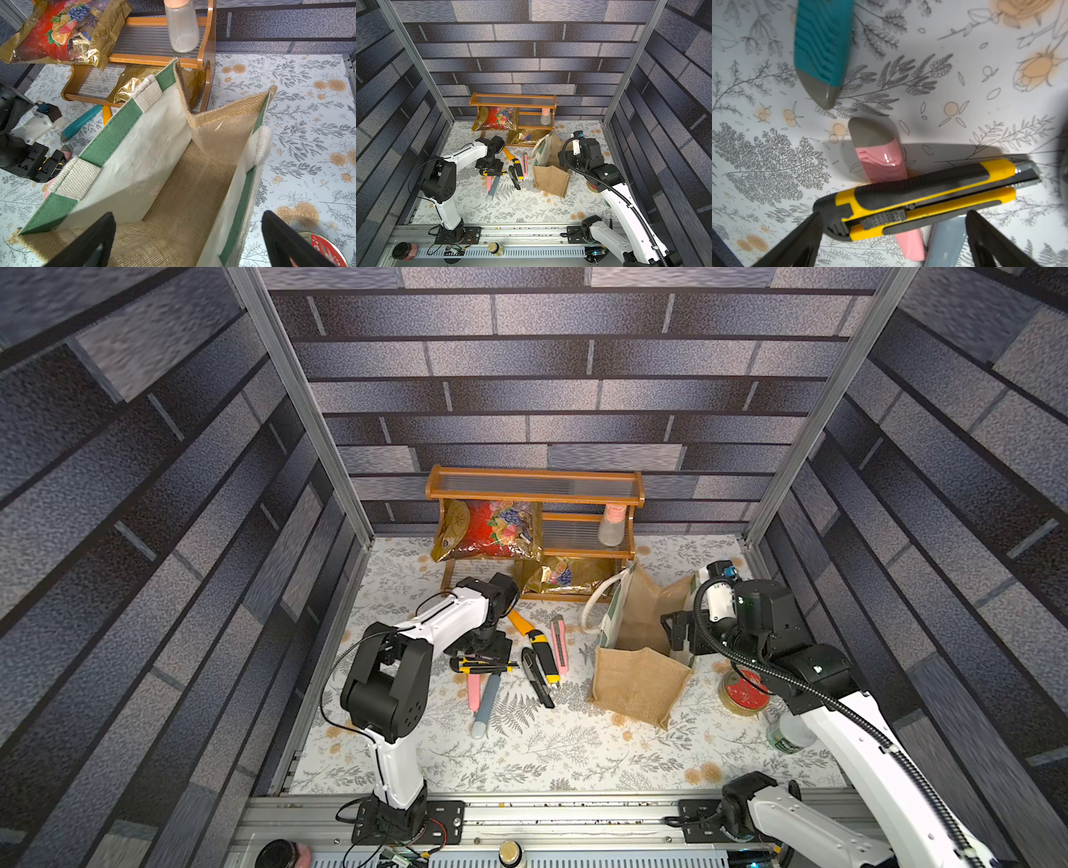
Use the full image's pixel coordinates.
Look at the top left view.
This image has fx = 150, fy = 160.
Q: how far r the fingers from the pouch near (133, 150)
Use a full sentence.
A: The separation between the fingertips and the pouch near (133, 150) measures 16 centimetres.
